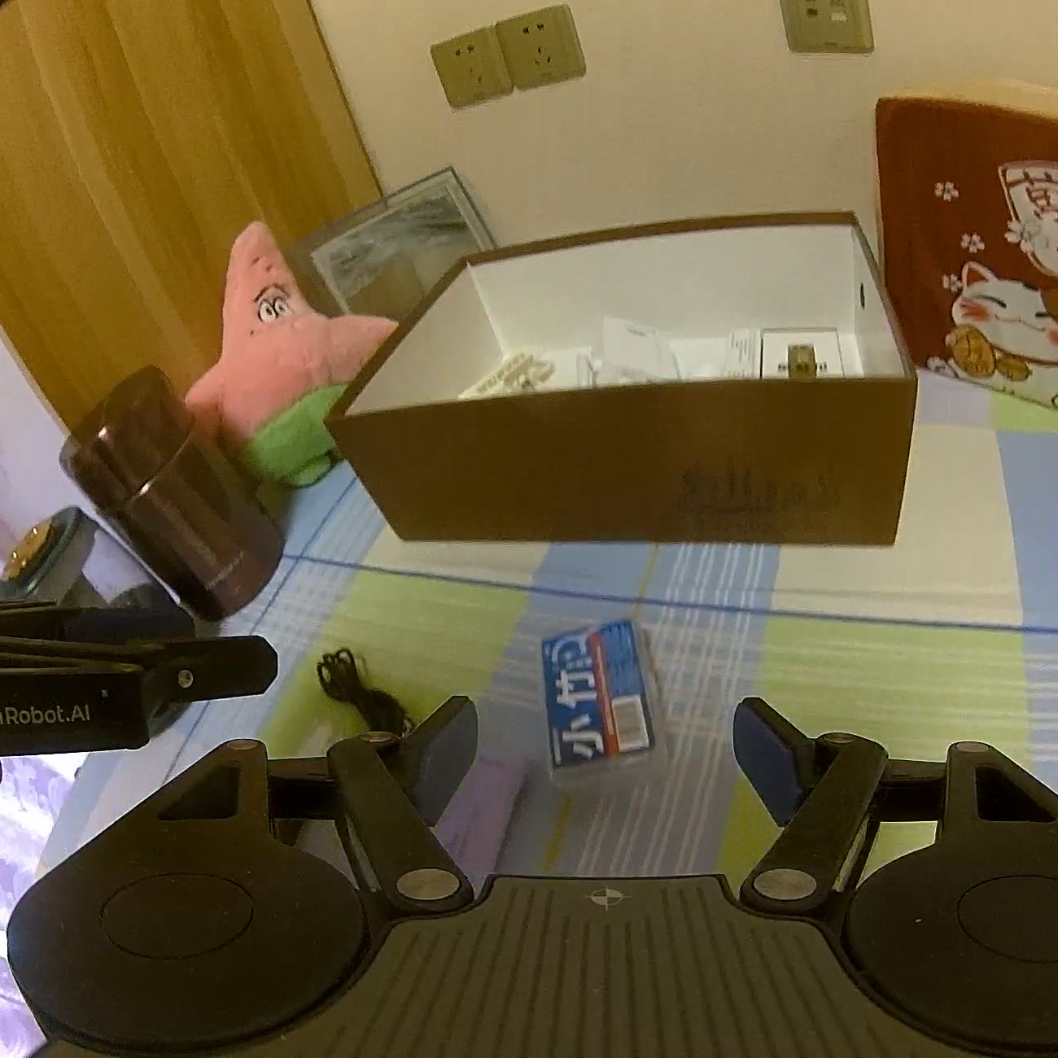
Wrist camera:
Which is more compact in actual size, the brown cardboard box at (x=758, y=461) or the blue label?
Answer: blue label
Answer up or down. In the frame, which way is the brown cardboard box at (x=758, y=461) from the blue label?
Answer: up
Given that the blue label won't move, must the brown cardboard box at (x=758, y=461) go left or right to reach it?
Answer: left
